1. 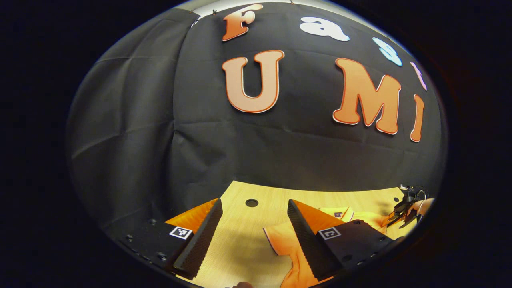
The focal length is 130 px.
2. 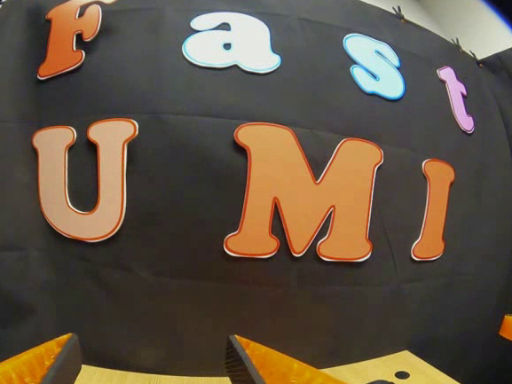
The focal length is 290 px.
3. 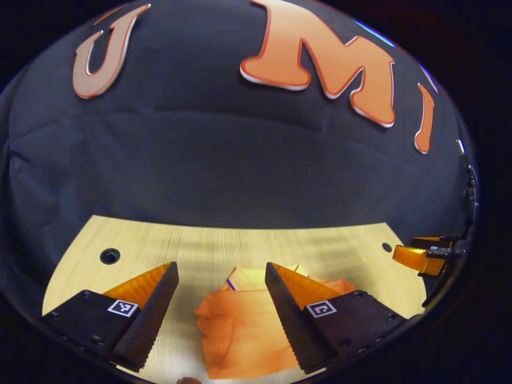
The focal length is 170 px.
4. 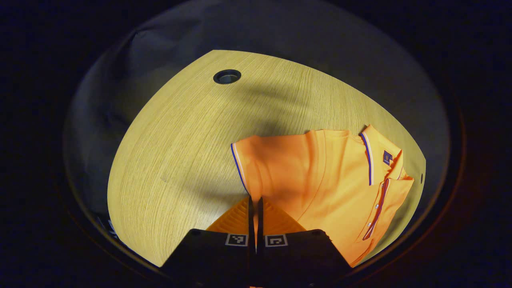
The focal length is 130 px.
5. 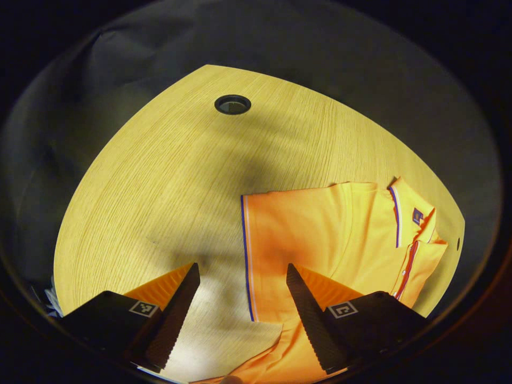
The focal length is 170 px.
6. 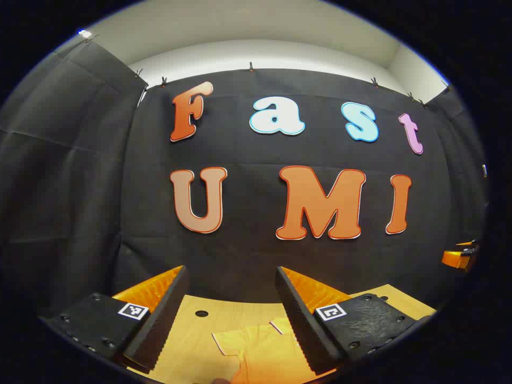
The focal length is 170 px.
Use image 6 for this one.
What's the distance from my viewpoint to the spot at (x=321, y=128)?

679 mm.

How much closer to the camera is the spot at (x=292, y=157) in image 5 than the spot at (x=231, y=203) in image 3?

201 mm.

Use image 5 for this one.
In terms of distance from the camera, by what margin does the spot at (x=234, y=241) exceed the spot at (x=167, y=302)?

92 mm.

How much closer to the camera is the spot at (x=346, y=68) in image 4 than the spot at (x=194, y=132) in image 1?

410 mm.

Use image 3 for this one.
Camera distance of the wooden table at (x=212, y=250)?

367 mm.

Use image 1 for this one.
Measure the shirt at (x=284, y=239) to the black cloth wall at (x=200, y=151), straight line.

604 mm.

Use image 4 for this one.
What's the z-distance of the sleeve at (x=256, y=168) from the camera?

156 mm.

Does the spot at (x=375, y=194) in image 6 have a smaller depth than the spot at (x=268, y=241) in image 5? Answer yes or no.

No.

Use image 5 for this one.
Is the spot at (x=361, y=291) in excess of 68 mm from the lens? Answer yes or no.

Yes.

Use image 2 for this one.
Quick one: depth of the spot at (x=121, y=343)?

554 mm.

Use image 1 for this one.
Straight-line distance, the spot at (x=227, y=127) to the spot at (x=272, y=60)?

411 mm.

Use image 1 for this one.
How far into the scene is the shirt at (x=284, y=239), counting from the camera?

315 mm.

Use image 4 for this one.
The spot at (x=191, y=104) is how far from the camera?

193 mm.

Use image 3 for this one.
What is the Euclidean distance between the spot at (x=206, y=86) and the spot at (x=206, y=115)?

66 mm.

